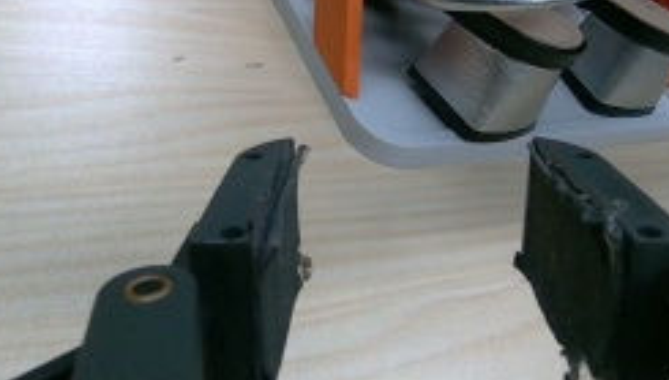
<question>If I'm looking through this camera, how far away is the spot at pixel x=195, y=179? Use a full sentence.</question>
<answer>The depth at the spot at pixel x=195, y=179 is 21.0 cm.</answer>
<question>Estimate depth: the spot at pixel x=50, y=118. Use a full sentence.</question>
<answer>The depth of the spot at pixel x=50, y=118 is 20.7 cm.</answer>
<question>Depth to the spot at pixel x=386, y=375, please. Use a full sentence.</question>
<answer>The photo places the spot at pixel x=386, y=375 at a depth of 18.3 cm.</answer>
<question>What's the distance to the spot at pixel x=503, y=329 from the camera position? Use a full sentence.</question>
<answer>From where the picture was taken, the spot at pixel x=503, y=329 is about 20.9 cm away.</answer>
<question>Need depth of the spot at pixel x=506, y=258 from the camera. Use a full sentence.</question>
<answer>The spot at pixel x=506, y=258 is at a depth of 23.3 cm.</answer>
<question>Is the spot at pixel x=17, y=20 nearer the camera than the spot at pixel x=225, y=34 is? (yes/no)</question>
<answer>Yes</answer>
